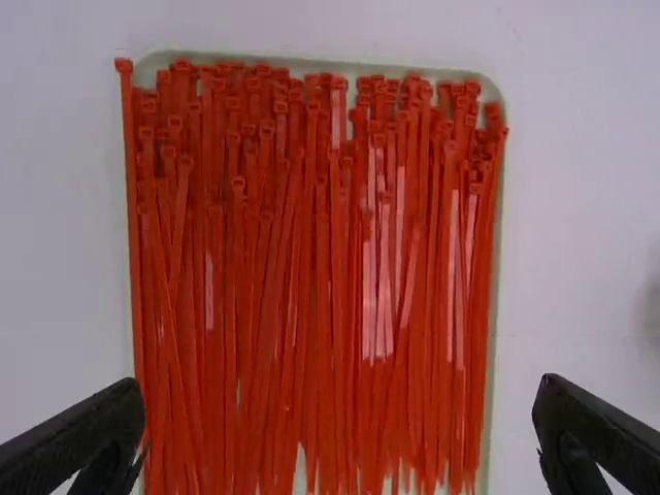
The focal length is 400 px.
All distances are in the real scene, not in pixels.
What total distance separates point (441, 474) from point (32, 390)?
12.05 inches

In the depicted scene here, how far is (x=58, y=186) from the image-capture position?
258mm

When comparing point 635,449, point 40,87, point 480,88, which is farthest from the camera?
point 480,88

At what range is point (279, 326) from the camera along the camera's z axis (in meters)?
0.287

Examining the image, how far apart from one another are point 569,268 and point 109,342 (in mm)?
354

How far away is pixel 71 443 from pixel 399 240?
0.809ft

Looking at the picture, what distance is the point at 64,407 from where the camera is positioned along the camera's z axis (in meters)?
0.271

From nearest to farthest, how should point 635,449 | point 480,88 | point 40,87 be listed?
point 635,449
point 40,87
point 480,88

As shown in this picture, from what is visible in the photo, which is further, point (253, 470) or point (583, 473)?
point (253, 470)

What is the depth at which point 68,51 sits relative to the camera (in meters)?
0.253

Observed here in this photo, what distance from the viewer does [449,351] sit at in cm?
30.9

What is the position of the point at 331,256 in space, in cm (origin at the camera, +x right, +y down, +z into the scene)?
(-0.5, 0.3, 28.6)

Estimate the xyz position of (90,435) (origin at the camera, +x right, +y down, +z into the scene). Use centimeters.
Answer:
(-4.6, 3.4, 7.4)

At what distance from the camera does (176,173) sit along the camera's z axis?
10.37 inches

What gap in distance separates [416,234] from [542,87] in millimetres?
156

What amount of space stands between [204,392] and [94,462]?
0.710ft

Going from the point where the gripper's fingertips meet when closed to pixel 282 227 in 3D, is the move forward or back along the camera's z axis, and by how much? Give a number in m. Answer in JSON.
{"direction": "forward", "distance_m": 0.186}

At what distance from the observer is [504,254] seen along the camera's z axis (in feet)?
1.044

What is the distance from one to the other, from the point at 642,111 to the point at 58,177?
17.43 inches

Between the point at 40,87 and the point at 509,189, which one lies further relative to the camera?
the point at 509,189

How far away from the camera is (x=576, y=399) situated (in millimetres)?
78

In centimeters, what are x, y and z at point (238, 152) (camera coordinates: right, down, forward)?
(-6.7, -6.6, 26.8)

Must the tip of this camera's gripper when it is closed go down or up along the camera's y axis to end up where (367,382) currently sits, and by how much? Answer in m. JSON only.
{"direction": "down", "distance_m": 0.064}

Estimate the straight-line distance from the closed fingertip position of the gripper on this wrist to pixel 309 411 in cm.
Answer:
22.2

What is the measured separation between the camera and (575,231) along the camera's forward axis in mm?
327

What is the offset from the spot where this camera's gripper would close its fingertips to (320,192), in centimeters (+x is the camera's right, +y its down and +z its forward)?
(-1.3, -7.5, 18.5)

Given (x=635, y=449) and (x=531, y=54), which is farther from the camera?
(x=531, y=54)
